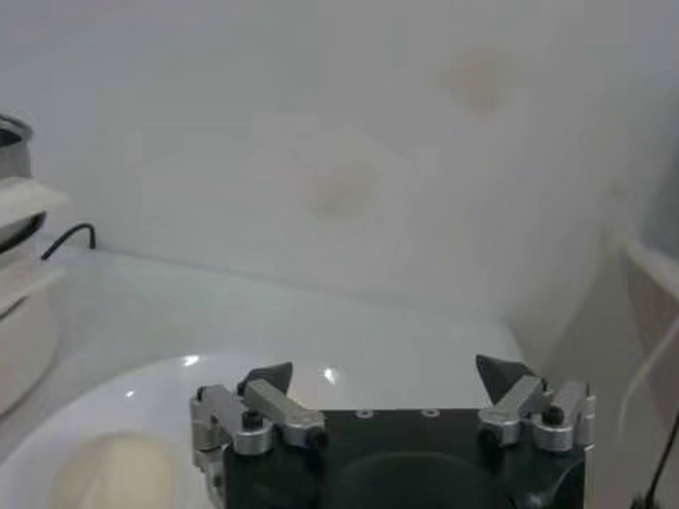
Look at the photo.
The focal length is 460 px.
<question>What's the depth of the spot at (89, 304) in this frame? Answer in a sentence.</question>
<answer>From where the picture was taken, the spot at (89, 304) is about 22.2 inches away.</answer>
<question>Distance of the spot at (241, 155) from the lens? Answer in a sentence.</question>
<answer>The spot at (241, 155) sits 24.1 inches from the camera.</answer>
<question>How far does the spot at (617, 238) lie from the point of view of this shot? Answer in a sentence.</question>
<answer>The camera is separated from the spot at (617, 238) by 22.6 inches.</answer>
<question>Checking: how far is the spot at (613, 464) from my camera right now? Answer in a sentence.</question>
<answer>From where the picture was taken, the spot at (613, 464) is about 27.5 inches away.</answer>
